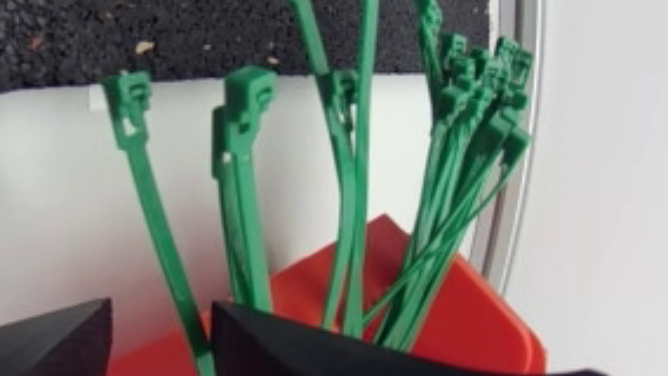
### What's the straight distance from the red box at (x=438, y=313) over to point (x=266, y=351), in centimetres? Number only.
15.0

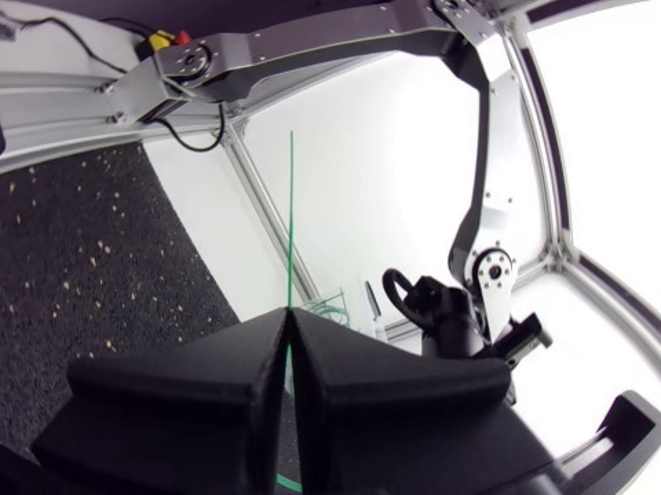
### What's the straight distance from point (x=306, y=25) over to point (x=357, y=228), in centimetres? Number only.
56.7

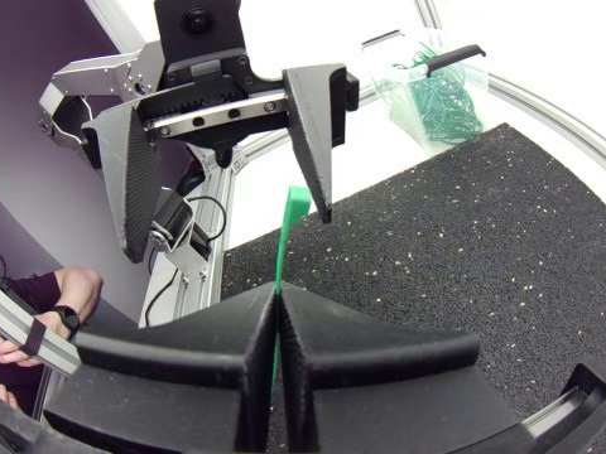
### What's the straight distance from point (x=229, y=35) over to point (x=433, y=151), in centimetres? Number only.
42.3

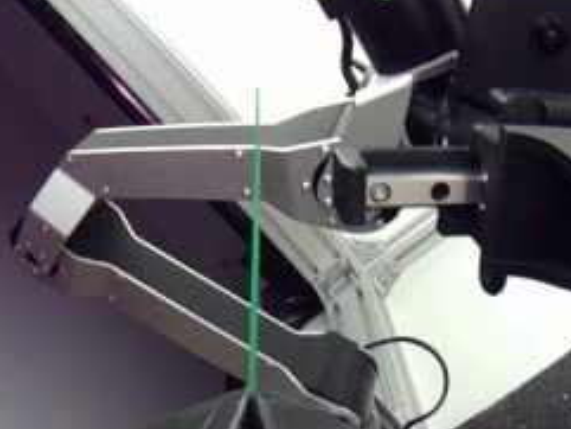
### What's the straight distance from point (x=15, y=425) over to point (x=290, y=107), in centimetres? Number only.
113.7

